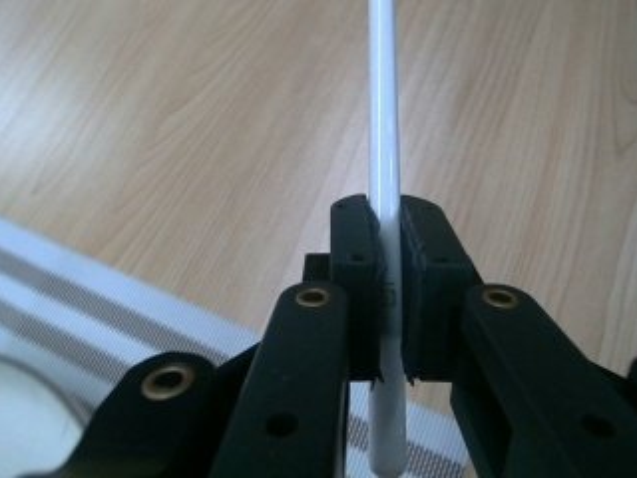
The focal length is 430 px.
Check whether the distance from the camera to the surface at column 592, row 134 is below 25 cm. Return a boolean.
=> true
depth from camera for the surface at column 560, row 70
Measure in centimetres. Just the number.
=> 21.1
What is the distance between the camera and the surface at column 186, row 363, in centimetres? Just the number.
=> 6.6
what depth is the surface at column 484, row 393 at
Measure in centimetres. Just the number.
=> 7.3
